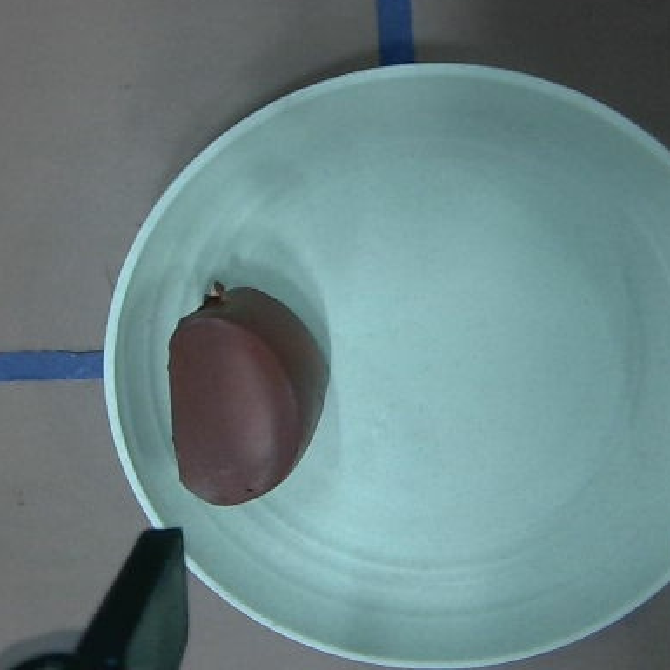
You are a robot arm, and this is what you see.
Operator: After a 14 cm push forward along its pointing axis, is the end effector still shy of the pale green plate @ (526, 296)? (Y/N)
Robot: N
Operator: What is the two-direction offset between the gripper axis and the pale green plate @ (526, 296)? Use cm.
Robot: Move the gripper 4.0 cm right and 3.4 cm up.
